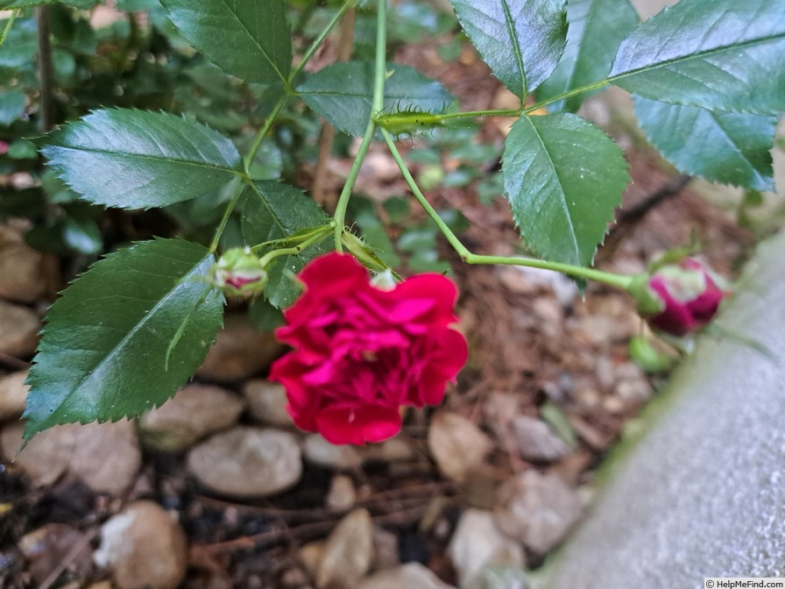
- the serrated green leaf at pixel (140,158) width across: 2.2 centimetres
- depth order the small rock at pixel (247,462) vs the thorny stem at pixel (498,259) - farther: the small rock
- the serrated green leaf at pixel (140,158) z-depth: 18.1 centimetres
